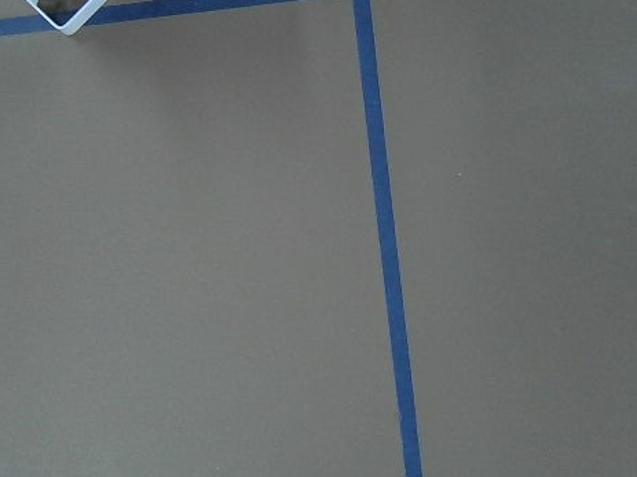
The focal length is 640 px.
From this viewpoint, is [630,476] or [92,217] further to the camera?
[630,476]

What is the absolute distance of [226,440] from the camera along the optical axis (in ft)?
1.25

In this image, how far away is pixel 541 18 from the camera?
1.220 ft

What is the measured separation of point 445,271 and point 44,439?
257 mm

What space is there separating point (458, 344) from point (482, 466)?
0.07m

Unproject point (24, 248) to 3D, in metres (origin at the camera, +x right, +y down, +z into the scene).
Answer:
(-0.173, 0.006, 0.368)

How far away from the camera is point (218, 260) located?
14.71 inches

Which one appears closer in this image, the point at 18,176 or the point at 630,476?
the point at 18,176

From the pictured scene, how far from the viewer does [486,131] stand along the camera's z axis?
375 millimetres

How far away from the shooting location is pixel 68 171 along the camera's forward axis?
0.37m

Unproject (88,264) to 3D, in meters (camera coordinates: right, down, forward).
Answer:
(-0.135, 0.015, 0.370)

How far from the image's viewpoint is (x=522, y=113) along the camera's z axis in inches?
14.78

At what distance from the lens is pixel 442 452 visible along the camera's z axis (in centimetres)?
38.8

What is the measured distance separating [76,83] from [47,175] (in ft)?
0.18

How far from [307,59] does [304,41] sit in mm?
10

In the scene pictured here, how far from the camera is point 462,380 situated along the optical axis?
0.39 m

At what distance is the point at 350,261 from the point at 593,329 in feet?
0.49

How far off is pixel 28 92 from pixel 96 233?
9.1 cm

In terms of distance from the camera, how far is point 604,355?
0.39m

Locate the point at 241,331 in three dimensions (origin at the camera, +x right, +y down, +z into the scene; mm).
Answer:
(-45, 55, 377)
